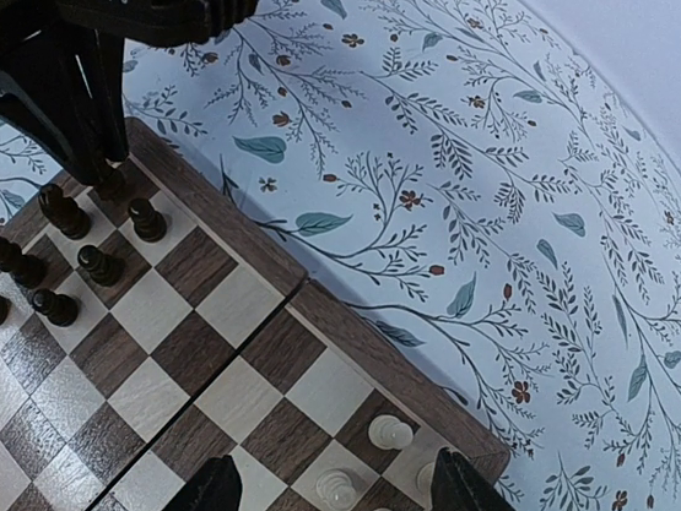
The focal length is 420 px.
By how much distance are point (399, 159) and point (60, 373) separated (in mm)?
231

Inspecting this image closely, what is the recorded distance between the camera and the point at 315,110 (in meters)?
0.266

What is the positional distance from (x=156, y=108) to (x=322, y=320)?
177mm

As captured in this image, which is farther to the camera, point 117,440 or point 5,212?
point 5,212

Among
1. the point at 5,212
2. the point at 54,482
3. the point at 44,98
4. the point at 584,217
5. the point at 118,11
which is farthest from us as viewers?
the point at 584,217

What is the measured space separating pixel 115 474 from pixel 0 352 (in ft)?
0.282

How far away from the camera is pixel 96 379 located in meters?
0.165

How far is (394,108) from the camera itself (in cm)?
27.9

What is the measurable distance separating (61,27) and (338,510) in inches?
8.92

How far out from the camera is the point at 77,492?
0.475 ft

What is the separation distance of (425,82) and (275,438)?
26.2 cm

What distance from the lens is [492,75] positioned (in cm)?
31.4

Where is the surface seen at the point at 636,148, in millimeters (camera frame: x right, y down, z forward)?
(290, -105, 331)

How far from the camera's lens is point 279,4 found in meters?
0.299

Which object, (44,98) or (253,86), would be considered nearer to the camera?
(44,98)

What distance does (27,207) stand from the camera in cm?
18.4

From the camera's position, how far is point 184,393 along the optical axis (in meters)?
0.172

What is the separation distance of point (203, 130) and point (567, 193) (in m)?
0.266

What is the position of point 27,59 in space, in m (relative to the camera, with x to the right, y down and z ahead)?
(-0.103, -0.066, 0.101)

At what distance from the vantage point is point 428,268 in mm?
243

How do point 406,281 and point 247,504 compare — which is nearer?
point 247,504

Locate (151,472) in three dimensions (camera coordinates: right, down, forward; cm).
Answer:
(-8.4, 9.7, 15.6)

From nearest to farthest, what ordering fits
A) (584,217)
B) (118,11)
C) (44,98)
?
(118,11) < (44,98) < (584,217)
